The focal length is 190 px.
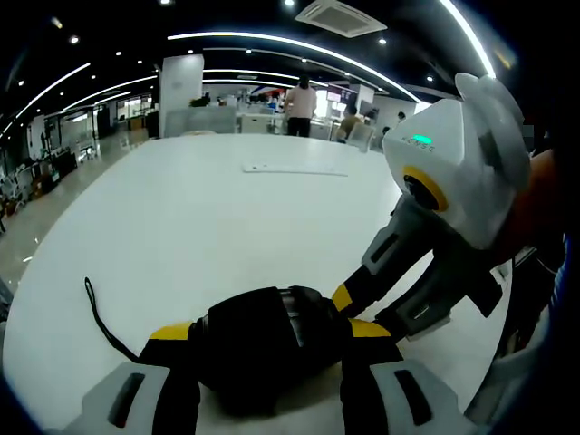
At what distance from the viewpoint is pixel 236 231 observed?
0.835ft

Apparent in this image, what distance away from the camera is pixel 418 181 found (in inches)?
2.67

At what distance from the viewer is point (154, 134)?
4116 millimetres

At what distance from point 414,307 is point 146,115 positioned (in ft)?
20.46

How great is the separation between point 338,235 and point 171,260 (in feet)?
0.75

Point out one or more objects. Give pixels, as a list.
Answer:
- thin black strap [111, 339]

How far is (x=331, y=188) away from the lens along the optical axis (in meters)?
0.42

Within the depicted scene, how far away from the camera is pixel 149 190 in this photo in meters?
0.32

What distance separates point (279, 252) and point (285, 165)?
13.78 inches

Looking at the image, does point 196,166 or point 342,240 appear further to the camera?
point 196,166

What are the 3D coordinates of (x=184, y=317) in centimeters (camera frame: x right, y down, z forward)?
(-8.6, 7.9, 14.4)

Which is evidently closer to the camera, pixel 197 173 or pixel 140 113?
pixel 197 173

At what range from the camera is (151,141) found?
0.72 m

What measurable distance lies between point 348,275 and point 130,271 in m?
0.26

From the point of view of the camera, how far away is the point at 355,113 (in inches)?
121.72

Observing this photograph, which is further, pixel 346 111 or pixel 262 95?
pixel 262 95

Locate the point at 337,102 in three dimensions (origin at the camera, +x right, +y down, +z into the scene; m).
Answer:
(1.137, -2.528, 3.138)

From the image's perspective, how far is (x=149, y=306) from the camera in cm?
14.3
